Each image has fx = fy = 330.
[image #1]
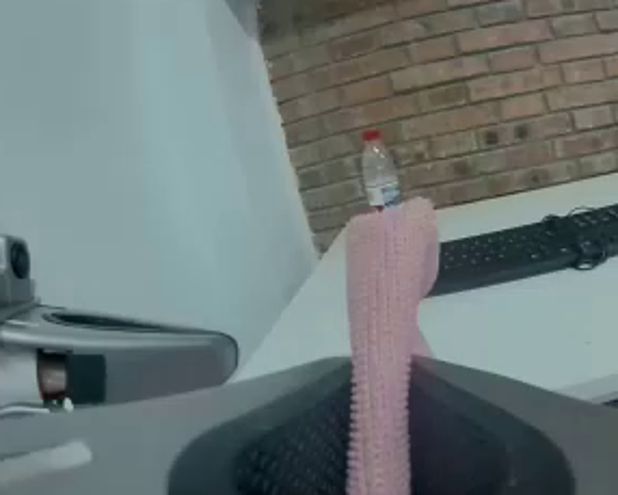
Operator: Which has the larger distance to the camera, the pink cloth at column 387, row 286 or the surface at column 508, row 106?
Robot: the surface at column 508, row 106
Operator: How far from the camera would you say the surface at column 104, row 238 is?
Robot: 52.7 cm
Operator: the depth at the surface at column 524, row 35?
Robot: 54.9 cm
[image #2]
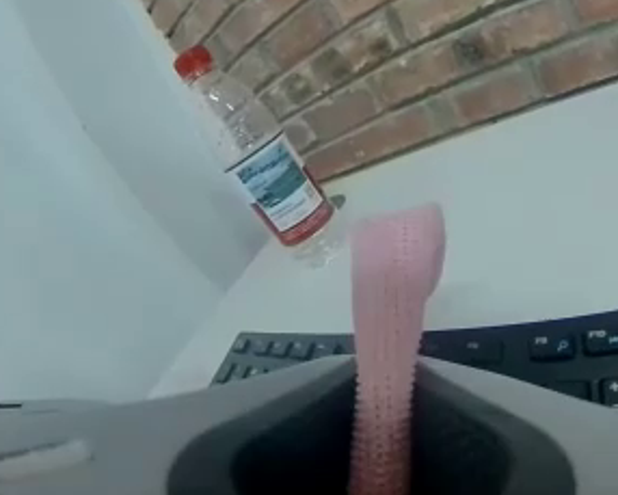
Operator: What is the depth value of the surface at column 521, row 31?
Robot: 24.3 cm
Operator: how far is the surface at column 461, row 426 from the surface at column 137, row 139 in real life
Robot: 56.4 cm
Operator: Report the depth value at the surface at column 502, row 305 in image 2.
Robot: 16.0 cm
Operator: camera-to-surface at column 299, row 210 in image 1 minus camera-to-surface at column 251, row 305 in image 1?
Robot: 14.3 cm
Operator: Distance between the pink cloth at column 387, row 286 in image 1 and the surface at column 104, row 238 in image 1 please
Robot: 56.5 cm
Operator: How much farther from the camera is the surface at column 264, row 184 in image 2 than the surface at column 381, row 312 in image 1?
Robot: 18.9 cm
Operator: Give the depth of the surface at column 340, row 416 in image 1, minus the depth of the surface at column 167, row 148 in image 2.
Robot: -43.4 cm
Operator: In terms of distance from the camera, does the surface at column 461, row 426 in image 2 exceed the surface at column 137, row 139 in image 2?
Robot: no
